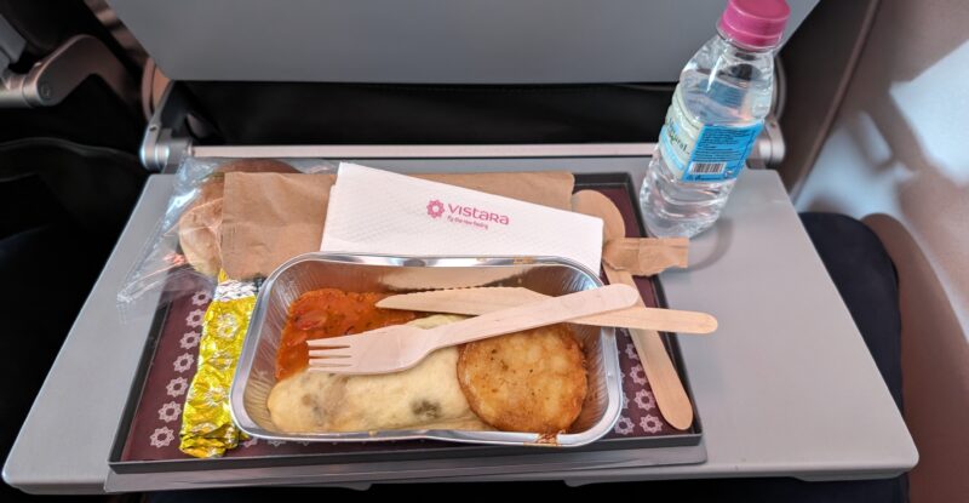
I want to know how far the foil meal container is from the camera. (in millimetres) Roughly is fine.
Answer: 330
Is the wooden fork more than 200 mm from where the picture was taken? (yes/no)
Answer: yes
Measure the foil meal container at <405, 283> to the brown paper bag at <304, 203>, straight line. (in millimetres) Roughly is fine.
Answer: 74
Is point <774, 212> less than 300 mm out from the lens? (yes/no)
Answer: no
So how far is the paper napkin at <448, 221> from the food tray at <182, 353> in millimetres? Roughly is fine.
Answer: 144
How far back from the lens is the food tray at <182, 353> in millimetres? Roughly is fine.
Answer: 322
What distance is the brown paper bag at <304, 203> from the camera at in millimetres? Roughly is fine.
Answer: 356
